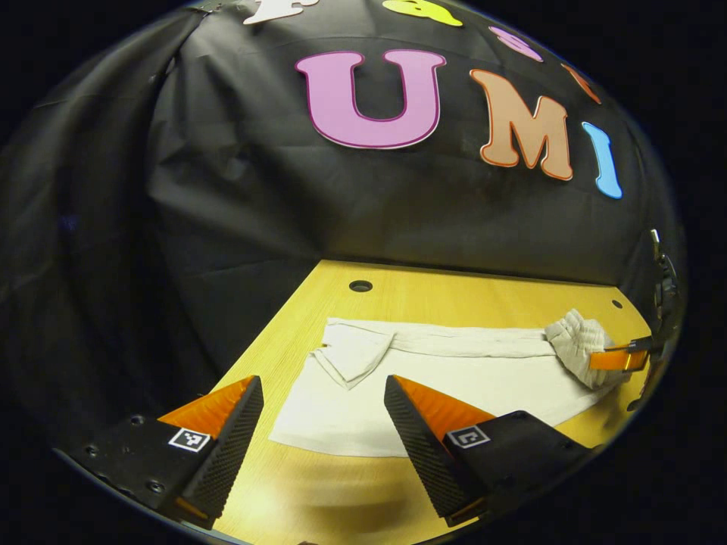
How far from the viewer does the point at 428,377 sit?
29.7cm

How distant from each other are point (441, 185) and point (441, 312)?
27.7cm

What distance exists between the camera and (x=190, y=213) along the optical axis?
1.352ft

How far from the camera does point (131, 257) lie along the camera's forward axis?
395 millimetres

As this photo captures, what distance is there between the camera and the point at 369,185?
418mm

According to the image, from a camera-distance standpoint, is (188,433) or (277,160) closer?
(188,433)

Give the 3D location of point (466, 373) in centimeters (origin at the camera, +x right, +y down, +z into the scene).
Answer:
(15.4, 16.1, 30.0)

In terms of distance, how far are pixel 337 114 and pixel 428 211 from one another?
264 millimetres

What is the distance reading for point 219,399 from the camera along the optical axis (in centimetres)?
9.3

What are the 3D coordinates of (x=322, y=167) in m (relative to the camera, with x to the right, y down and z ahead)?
(-0.066, -0.215, 0.395)

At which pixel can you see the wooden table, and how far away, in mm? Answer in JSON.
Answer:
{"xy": [446, 291], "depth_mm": 534}

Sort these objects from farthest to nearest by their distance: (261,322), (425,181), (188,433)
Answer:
(261,322) > (425,181) > (188,433)

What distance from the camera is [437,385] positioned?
0.282 metres

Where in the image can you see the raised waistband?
(577,337)

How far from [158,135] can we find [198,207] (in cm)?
23.2

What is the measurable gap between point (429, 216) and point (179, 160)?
21.01 inches

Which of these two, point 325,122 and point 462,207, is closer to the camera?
point 325,122

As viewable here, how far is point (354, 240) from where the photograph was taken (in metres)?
0.489

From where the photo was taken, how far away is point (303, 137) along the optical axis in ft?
1.201
